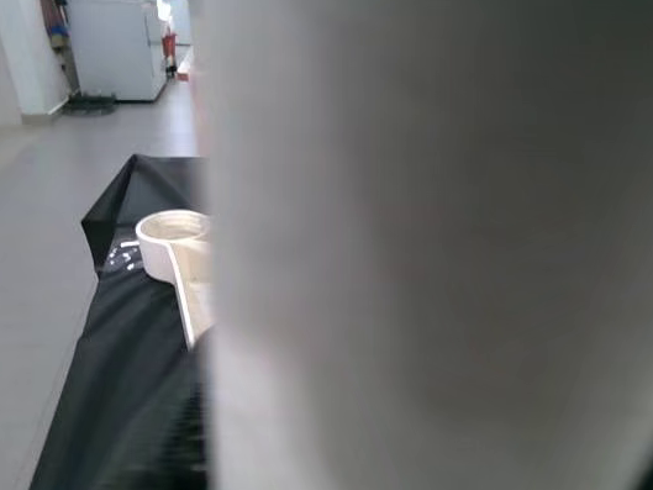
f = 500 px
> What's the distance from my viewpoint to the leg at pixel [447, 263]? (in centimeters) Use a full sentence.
From the viewpoint of this photo, the leg at pixel [447, 263] is 6.8 centimeters away.
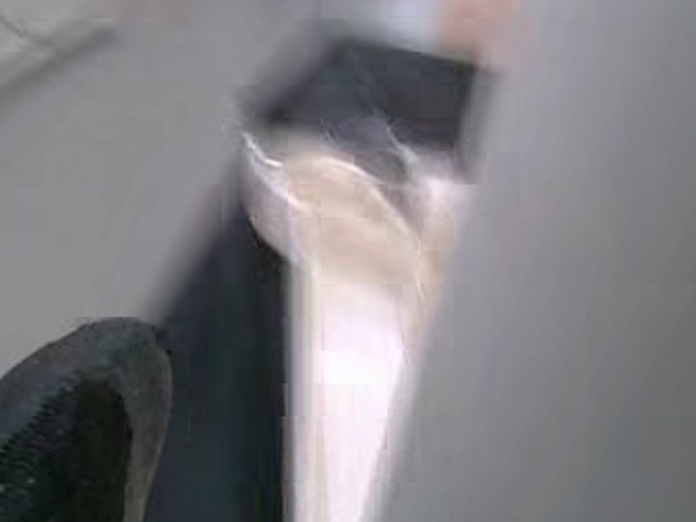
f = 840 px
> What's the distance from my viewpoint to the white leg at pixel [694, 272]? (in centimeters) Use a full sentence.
From the viewpoint of this photo, the white leg at pixel [694, 272] is 5.9 centimeters away.
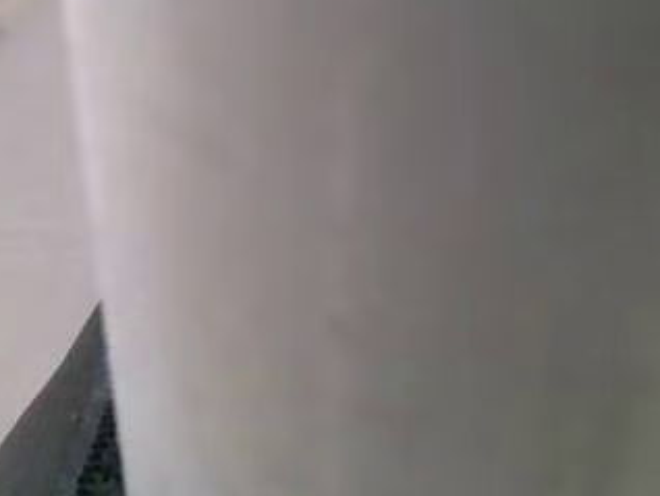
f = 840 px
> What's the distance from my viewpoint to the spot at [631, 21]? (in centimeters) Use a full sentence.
From the viewpoint of this photo, the spot at [631, 21] is 4.4 centimeters away.
